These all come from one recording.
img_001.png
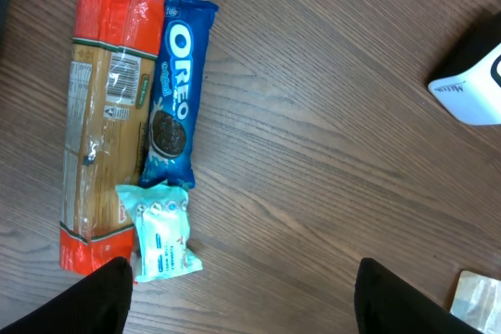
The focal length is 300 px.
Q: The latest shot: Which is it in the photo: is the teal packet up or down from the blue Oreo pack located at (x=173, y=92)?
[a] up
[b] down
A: b
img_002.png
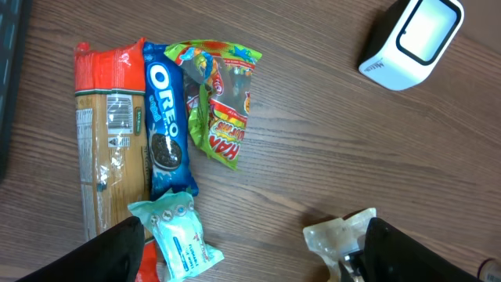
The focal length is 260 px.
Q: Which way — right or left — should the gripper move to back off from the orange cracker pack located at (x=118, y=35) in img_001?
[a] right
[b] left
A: a
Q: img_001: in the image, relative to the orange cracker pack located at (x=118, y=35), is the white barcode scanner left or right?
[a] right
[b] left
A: a
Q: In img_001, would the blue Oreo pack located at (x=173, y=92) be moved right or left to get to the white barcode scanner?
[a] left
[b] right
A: b
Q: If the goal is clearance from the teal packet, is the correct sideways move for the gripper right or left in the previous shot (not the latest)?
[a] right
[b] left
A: a
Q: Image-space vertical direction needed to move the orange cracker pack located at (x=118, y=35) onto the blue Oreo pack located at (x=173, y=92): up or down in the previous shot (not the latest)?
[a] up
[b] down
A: b
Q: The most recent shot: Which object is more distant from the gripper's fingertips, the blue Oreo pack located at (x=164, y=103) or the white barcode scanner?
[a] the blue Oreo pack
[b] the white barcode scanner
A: b
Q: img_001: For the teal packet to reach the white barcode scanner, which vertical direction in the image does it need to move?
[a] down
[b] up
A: b
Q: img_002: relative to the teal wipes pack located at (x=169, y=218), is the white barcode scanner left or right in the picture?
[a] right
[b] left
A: a
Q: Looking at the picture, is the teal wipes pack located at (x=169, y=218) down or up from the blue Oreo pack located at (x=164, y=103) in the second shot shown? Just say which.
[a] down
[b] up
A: a
